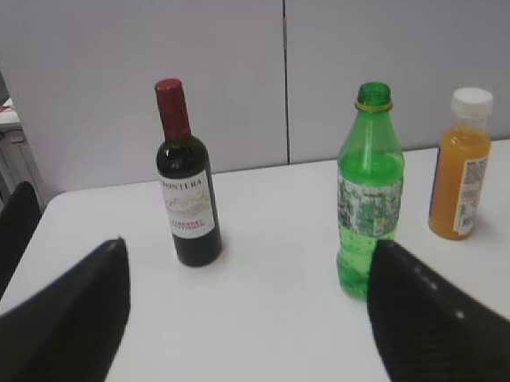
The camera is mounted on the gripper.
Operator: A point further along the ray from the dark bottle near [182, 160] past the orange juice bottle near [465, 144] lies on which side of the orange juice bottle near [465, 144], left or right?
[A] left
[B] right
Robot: B
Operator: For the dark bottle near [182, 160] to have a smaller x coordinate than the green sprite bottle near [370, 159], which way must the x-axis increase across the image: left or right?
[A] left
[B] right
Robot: B
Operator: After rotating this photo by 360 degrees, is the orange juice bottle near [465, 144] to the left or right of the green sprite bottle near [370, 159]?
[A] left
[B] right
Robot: B
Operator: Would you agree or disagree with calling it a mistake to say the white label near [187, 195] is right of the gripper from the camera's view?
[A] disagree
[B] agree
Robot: B
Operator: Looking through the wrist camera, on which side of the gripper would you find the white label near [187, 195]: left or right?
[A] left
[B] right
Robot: A
